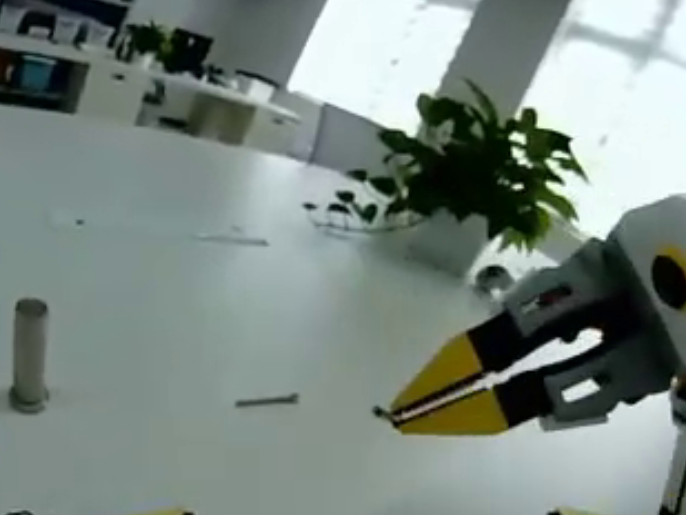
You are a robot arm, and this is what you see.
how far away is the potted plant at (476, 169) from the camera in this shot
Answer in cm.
It's 84.4 cm away.
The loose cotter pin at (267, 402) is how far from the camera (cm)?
Close to 32.1 cm.
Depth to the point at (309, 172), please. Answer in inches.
Around 49.4 in.
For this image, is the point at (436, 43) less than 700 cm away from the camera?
Yes
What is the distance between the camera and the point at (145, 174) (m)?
0.681 m or so.
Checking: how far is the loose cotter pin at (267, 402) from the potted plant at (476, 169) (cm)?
66.1 cm or so.
